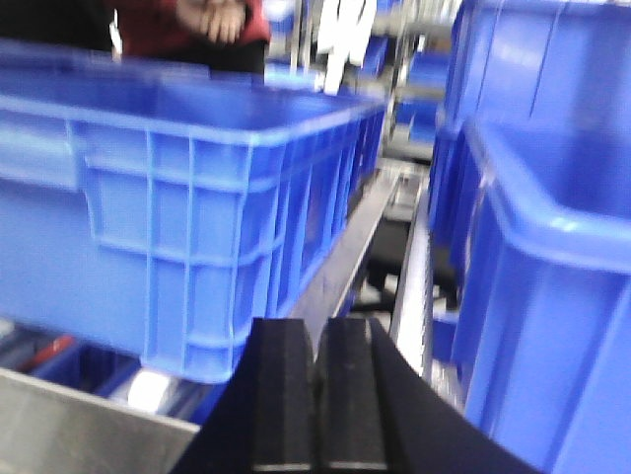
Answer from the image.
Check: point (251, 141) nearer than 10 cm to camera? -> No.
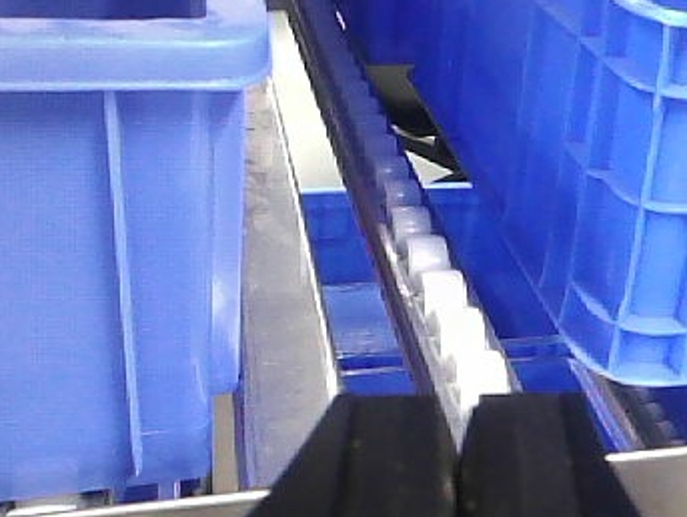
Check: point (121, 125) nearer than 11 cm to camera? -> No.
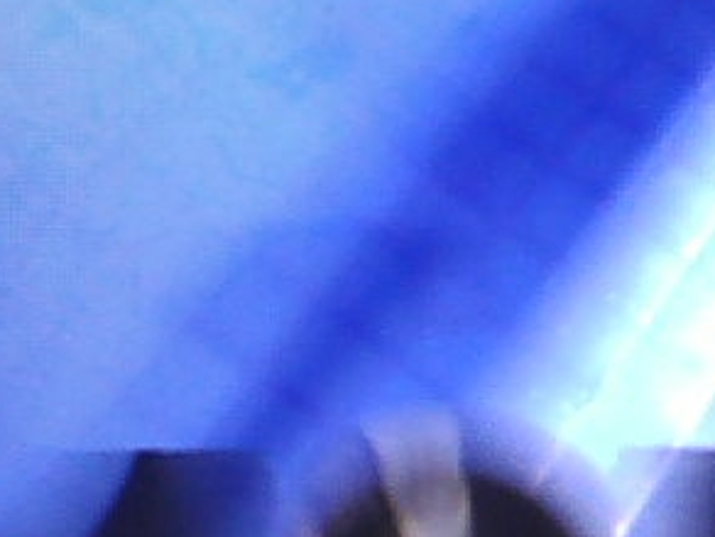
Check: point (684, 192) nearer than 20 cm to camera? -> No.
